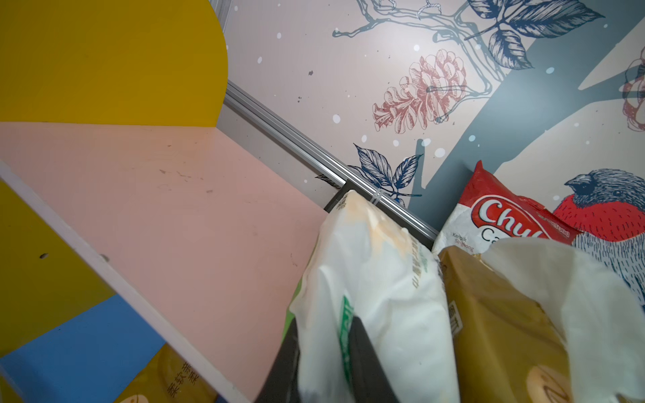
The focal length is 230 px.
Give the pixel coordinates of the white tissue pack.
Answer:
(369, 271)

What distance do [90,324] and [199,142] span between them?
0.911 feet

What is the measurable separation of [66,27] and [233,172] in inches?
5.44

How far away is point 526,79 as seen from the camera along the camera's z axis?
371 millimetres

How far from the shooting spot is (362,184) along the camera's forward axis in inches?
17.38

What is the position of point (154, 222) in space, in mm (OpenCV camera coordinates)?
(-106, 13, 142)

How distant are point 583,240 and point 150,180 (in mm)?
620

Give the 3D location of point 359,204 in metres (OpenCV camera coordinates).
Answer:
(0.023, 0.003, 0.141)

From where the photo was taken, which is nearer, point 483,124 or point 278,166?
point 483,124

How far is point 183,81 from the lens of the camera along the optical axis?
0.742 ft

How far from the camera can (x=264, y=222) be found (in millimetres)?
200

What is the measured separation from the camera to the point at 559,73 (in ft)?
1.17

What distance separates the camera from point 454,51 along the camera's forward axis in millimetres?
388

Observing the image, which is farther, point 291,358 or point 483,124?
point 483,124

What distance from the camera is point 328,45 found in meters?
0.44

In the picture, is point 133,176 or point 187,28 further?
point 187,28

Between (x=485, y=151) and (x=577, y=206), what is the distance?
0.589 feet

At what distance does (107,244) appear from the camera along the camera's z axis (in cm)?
11.7
